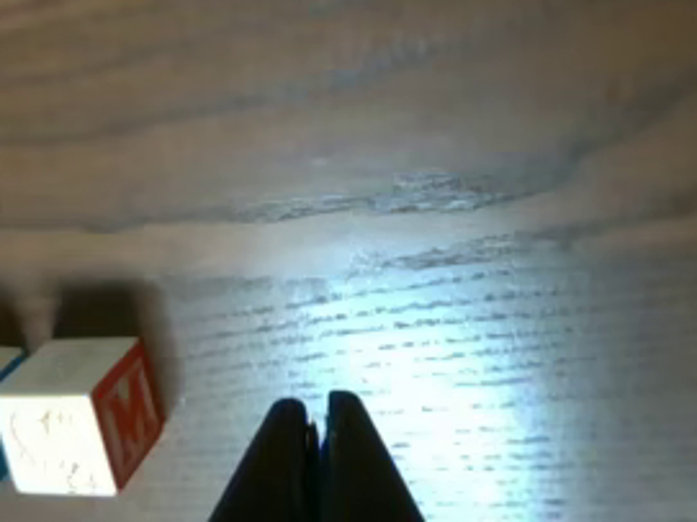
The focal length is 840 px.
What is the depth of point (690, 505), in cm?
20.1
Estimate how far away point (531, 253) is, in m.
0.194
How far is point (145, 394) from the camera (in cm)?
22.8
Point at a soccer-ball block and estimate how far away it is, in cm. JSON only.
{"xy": [78, 407], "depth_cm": 20.5}
